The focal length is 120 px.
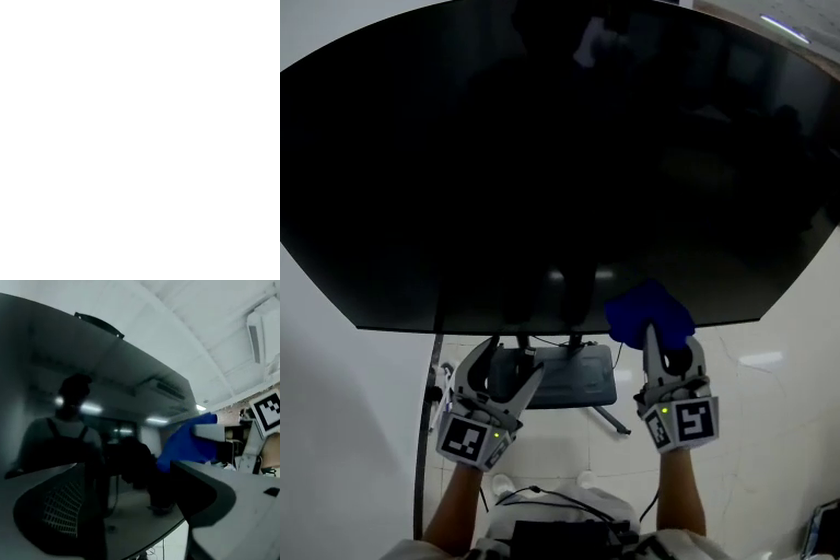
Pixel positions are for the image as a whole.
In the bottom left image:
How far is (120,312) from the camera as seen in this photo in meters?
1.194

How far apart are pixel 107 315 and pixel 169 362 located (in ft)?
5.061

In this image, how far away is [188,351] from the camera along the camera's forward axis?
203.0 cm

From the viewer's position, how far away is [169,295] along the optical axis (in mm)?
1026

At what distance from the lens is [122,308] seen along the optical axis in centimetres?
113.1

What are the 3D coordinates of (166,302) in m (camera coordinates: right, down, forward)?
(0.384, -1.528, 1.122)

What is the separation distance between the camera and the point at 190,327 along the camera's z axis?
1.533 meters

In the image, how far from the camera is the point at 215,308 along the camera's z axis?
1172 millimetres

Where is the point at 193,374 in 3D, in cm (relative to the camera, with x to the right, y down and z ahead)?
(137.1, -111.9, 276.7)

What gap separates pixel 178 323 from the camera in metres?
1.347

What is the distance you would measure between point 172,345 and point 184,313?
23.91 inches

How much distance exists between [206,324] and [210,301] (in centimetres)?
39.5

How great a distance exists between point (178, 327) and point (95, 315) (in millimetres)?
1203

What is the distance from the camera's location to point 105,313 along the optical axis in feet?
3.828

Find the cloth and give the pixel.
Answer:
[186, 445]
